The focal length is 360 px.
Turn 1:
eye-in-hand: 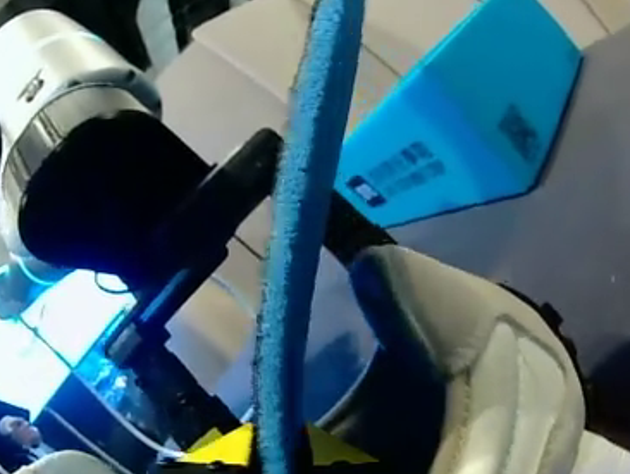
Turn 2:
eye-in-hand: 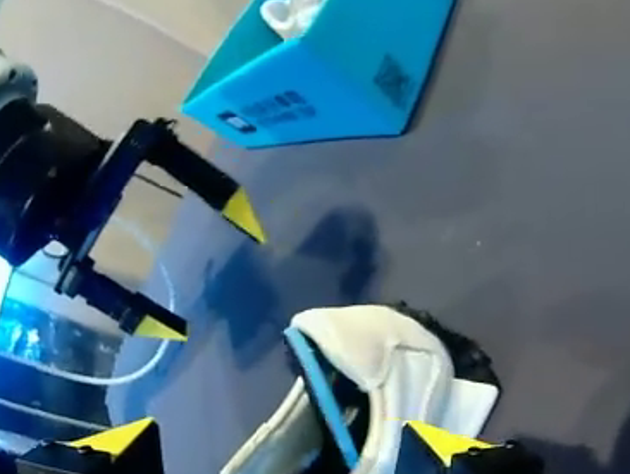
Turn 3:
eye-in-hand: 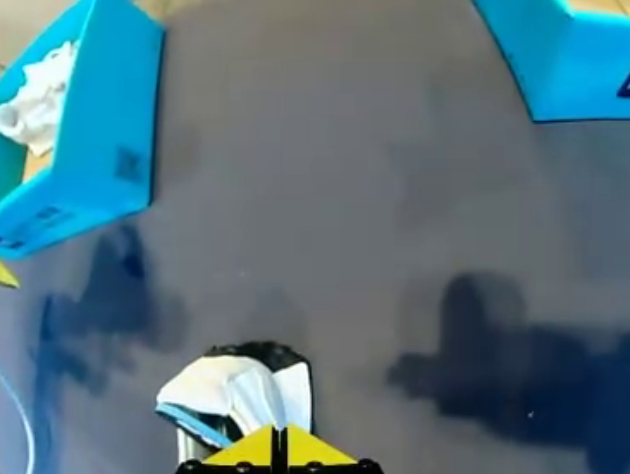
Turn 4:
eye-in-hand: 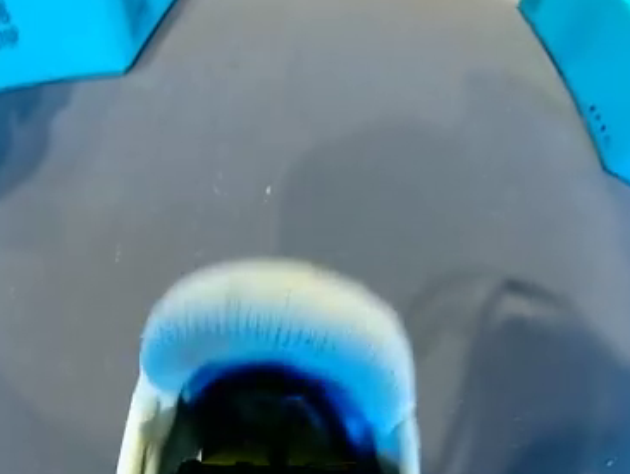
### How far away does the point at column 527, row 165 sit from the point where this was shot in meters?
0.233

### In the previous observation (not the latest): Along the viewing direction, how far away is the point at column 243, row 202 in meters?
0.349

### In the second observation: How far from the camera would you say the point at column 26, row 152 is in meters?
0.134

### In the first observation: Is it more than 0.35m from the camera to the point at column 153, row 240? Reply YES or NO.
NO

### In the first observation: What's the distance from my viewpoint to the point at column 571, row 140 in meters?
0.273

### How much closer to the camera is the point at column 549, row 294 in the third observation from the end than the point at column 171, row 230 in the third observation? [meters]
0.183

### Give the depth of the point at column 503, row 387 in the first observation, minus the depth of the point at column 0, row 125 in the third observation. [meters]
-0.328

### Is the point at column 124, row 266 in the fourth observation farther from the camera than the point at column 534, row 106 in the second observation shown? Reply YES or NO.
NO

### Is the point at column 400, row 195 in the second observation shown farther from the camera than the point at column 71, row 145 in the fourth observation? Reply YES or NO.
YES

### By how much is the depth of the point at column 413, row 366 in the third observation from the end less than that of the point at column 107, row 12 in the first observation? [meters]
3.344

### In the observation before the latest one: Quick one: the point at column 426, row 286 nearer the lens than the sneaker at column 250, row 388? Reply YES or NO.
NO

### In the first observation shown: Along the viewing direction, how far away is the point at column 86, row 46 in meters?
0.175

